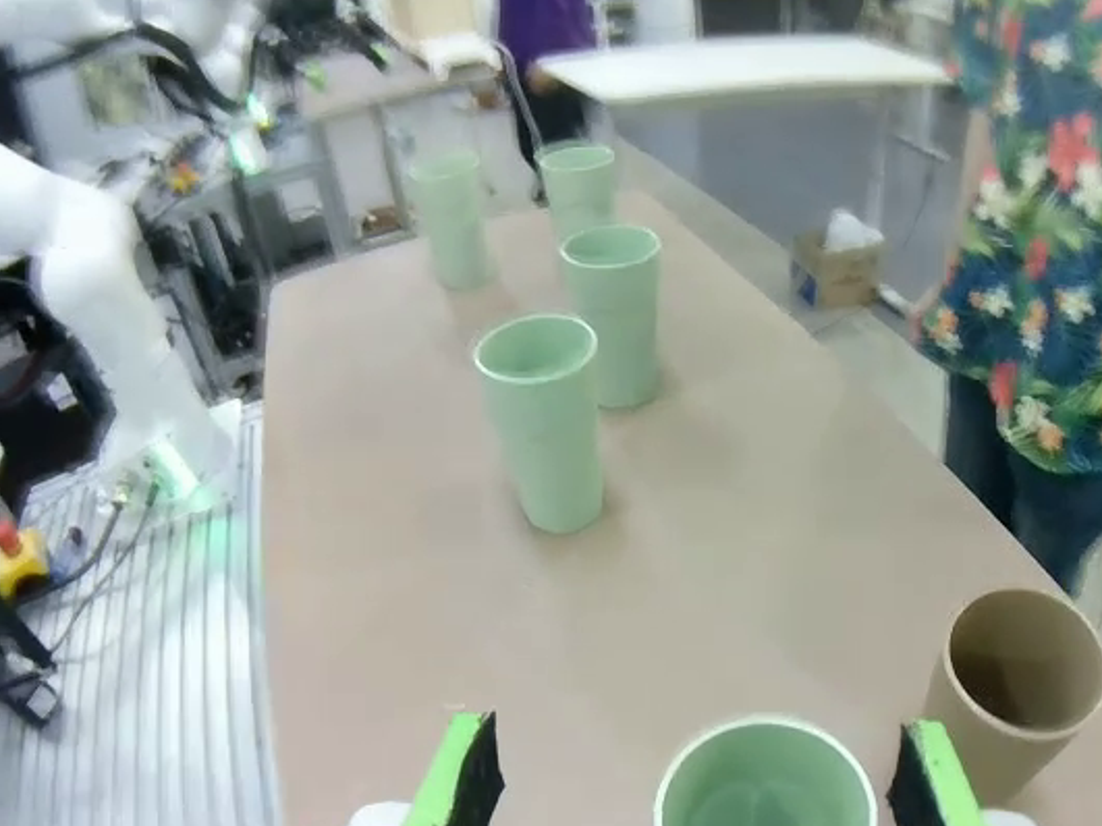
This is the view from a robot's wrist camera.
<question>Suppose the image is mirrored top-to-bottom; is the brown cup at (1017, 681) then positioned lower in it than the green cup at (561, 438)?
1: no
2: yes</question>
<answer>1</answer>
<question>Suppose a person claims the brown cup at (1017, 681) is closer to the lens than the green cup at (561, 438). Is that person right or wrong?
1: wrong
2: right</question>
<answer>2</answer>
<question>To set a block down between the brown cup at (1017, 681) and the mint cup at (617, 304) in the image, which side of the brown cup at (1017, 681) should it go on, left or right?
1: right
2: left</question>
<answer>2</answer>
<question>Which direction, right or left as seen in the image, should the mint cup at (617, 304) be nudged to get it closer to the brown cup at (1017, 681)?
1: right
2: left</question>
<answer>1</answer>
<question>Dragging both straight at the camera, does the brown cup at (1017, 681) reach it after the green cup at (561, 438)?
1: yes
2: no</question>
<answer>2</answer>
